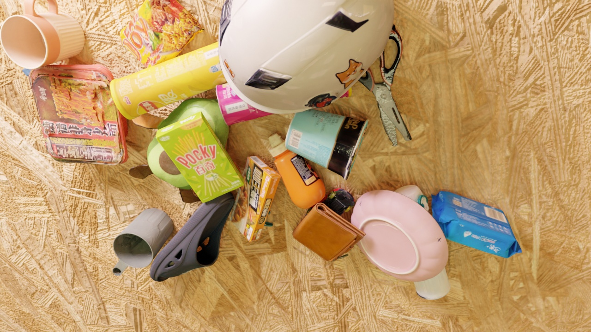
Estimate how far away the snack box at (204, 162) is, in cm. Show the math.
Opposite edges: (176, 122), (223, 194)
Actual size across the view ≈ 14.9 cm
Size in pixels = √((223 − 176)² + (194 − 122)²) = 86 px
Focal length ≈ 420 px
Depth = focal length × actual size / size in pixels = 420 × 14.9 / 86 = 72.8 cm
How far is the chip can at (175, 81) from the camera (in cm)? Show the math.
Opposite edges: (114, 102), (219, 64)
Actual size across the view ≈ 18.8 cm
Size in pixels = √((219 − 114)² + (102 − 64)²) = 112 px
Depth = focal length × actual size / size in pixels = 420 × 18.8 / 112 = 70.5 cm
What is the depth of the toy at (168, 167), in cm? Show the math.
Opposite edges: (214, 99), (171, 185)
Actual size across the view ≈ 17.7 cm
Size in pixels = √((214 − 171)² + (185 − 99)²) = 96 px
Depth = focal length × actual size / size in pixels = 420 × 17.7 / 96 = 77.4 cm
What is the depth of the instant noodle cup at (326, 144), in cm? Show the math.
Opposite edges: (288, 126), (357, 150)
Actual size across the view ≈ 12.5 cm
Size in pixels = √((357 − 288)² + (150 − 126)²) = 73 px
Depth = focal length × actual size / size in pixels = 420 × 12.5 / 73 = 71.9 cm
